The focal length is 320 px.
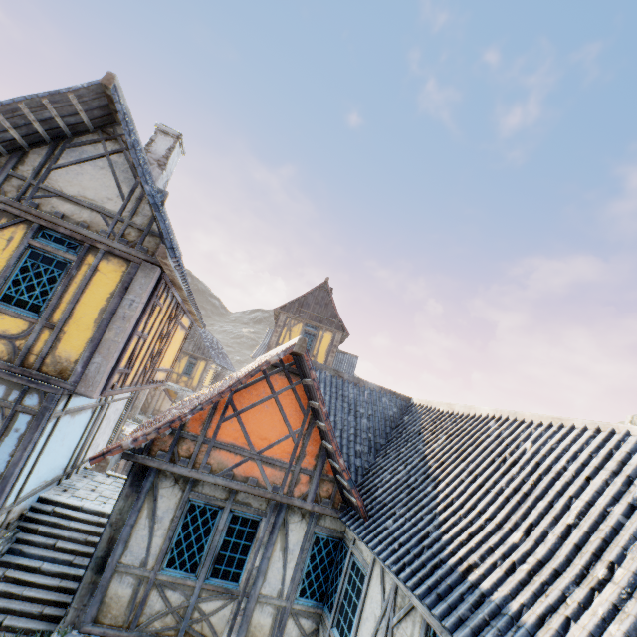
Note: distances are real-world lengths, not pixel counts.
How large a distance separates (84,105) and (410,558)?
10.1 metres

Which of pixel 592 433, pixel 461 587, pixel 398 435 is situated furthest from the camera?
pixel 398 435

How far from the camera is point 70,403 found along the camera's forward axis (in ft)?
22.5

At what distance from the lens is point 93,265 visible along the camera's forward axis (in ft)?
22.1

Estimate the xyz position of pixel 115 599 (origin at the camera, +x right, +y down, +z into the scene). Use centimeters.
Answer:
(-365, 506, 573)

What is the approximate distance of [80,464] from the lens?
8.91 m

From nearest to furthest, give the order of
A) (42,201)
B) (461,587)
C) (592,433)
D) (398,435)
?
(461,587), (592,433), (42,201), (398,435)

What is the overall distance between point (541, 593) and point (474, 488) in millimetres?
1905

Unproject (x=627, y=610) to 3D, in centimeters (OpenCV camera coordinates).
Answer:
(285, 269, 294)

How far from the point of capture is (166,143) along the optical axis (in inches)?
427

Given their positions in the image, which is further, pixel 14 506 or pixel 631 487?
pixel 14 506

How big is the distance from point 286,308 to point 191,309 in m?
9.67

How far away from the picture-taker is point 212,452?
6086 millimetres

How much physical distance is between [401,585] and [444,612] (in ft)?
2.89

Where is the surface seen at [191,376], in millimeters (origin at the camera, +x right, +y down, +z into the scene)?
(-11100, 5093, 27859)

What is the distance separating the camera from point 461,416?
25.4 feet

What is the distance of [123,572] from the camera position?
583 centimetres

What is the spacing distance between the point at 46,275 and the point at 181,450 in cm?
454

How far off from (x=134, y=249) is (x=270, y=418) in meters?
4.70

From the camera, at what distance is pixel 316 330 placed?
20000mm

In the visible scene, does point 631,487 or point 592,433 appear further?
point 592,433

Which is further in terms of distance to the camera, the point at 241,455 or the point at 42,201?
the point at 42,201

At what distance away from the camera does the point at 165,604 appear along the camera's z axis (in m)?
5.92
